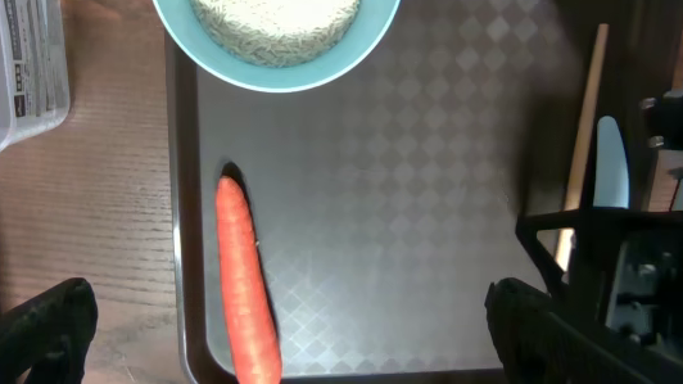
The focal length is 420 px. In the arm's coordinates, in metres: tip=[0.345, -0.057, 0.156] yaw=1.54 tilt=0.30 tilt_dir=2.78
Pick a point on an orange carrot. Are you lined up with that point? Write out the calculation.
Orange carrot: at (249, 325)
Where the gripper would land: (266, 162)
Error right in the picture ≈ -0.011 m
Error up in the picture ≈ -0.094 m
Picture right, in the arm's axes = (cos(yaw), sin(yaw)) = (cos(1.54), sin(1.54)) = (0.031, 1.000)
Picture up, in the arm's axes = (-sin(yaw), cos(yaw)) = (-1.000, 0.031)
Move = error right × picture right + error up × picture up = -0.011 × (0.031, 1.000) + (-0.094) × (-1.000, 0.031) = (0.094, -0.014) m
Target = tip + move = (0.345, -0.057) + (0.094, -0.014) = (0.439, -0.071) m
Distance to move = √(0.094² + (-0.014)²) = 0.095 m
Lined up (within 0.02 m)? 0.095 ≥ 0.02, so no
